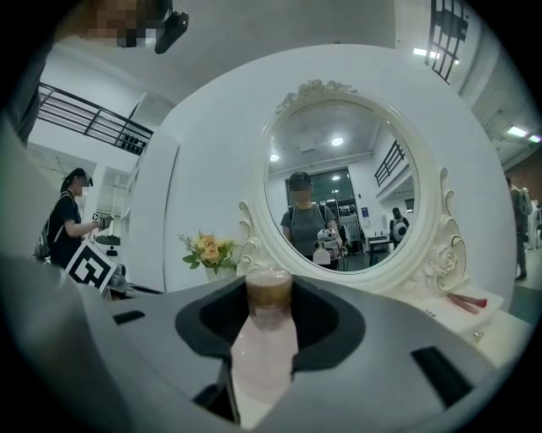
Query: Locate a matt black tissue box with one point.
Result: No matt black tissue box in view, so I can't say.
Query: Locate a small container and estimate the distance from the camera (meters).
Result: (269,296), 0.090 m
